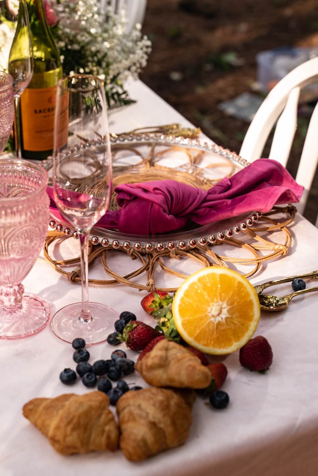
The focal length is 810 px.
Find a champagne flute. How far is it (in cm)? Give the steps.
Pixel: (81, 190)
Endpoints: (81, 76), (87, 342)
Span in pixels = √((87 − 81)² + (342 − 76)²) = 266 px
True span ≈ 24.6 cm
Depth = focal length × true span / span in pixels = 810 × 24.6 / 266 = 74.9 cm
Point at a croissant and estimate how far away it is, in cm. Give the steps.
Pixel: (75, 422)
Endpoints: (23, 410), (118, 432)
Span in pixels = √((118 − 23)² + (432 − 410)²) = 98 px
True span ≈ 8.1 cm
Depth = focal length × true span / span in pixels = 810 × 8.1 / 98 = 66.9 cm
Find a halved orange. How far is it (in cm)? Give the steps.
Pixel: (216, 311)
Endpoints: (185, 279), (246, 341)
Span in pixels = √((246 − 185)² + (341 − 279)²) = 87 px
True span ≈ 8.2 cm
Depth = focal length × true span / span in pixels = 810 × 8.2 / 87 = 76.3 cm
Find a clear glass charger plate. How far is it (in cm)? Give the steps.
Pixel: (166, 166)
Endpoints: (42, 164), (261, 214)
Span in pixels = √((261 − 42)² + (214 − 164)²) = 225 px
True span ≈ 30.2 cm
Depth = focal length × true span / span in pixels = 810 × 30.2 / 225 = 108.7 cm
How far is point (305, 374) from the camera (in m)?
0.762
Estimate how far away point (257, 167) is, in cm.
98.7
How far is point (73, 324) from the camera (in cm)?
81.2
